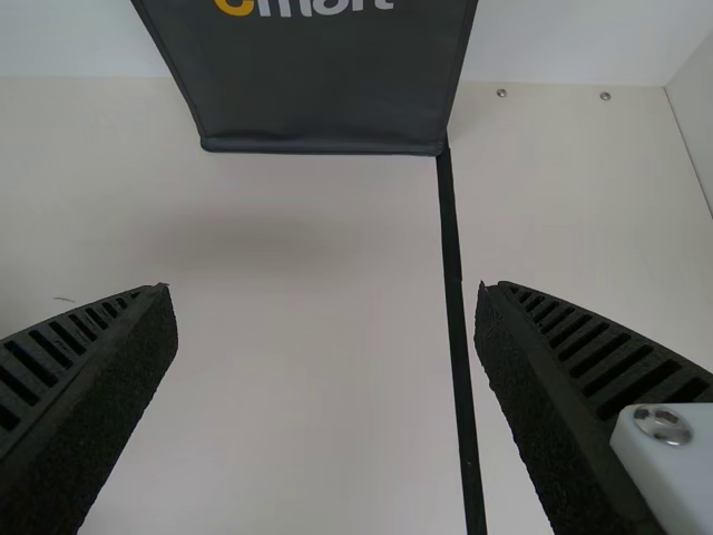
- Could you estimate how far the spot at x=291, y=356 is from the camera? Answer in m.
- 0.435 m
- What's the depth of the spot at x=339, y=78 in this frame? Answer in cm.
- 44.3 cm
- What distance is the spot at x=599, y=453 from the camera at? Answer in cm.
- 6.4 cm
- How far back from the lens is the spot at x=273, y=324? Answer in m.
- 0.448 m
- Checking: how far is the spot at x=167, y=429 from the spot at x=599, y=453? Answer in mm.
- 420 mm
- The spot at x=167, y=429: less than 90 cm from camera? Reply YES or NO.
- YES
